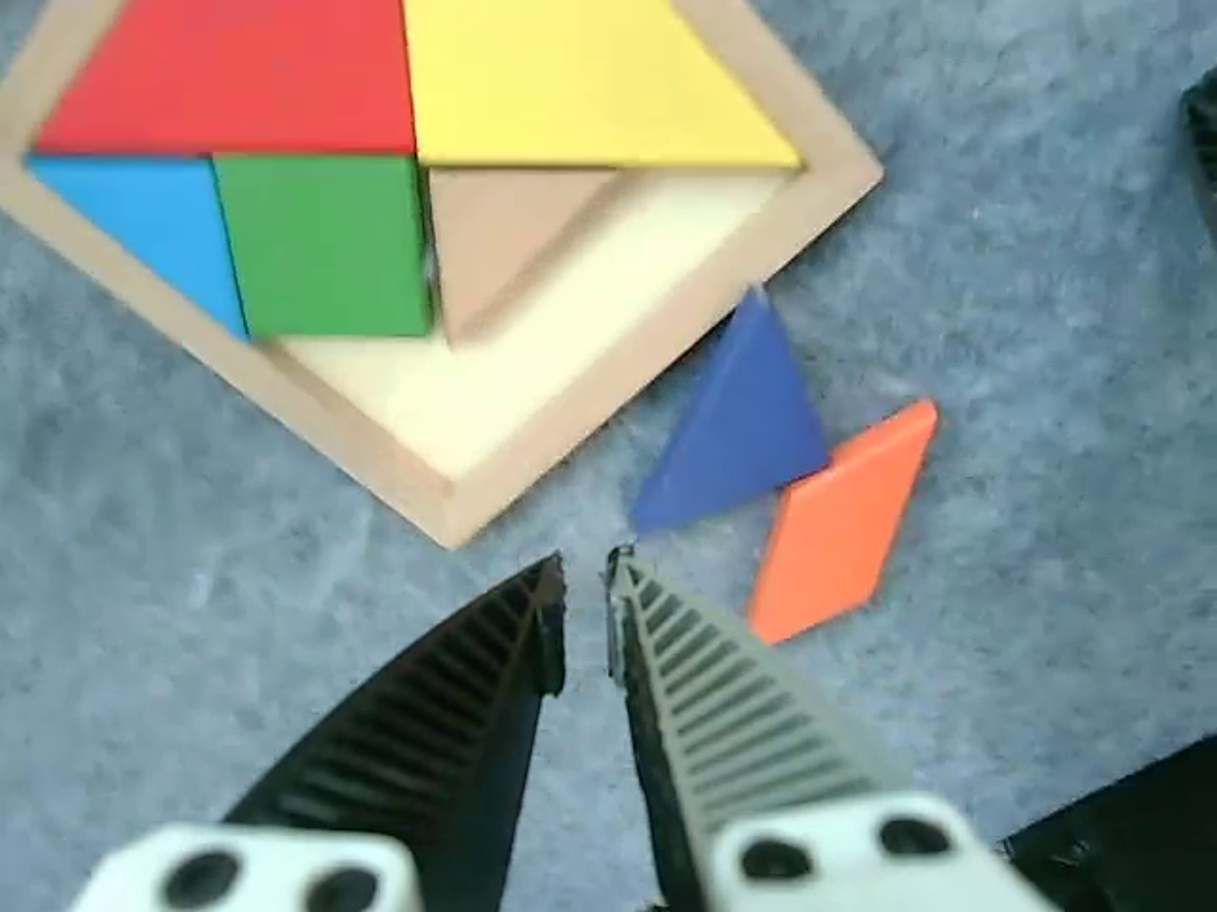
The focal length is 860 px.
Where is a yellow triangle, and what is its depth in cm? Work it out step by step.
Pixel: (590, 84)
Endpoints: (413, 83), (738, 83)
Size in pixels = 738 - 413 = 325 px
True size ≈ 5.5 cm
Depth = focal length × true size / size in pixels = 860 × 5.5 / 325 = 14.6 cm
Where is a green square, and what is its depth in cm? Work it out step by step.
Pixel: (328, 242)
Endpoints: (232, 246), (423, 246)
Size in pixels = 423 - 232 = 191 px
True size ≈ 3.5 cm
Depth = focal length × true size / size in pixels = 860 × 3.5 / 191 = 15.8 cm
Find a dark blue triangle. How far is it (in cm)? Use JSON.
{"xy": [750, 436], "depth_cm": 17.6}
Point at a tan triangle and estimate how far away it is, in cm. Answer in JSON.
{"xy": [501, 223], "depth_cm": 15.8}
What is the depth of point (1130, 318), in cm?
17.5
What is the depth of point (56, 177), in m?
0.155
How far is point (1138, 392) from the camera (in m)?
0.182
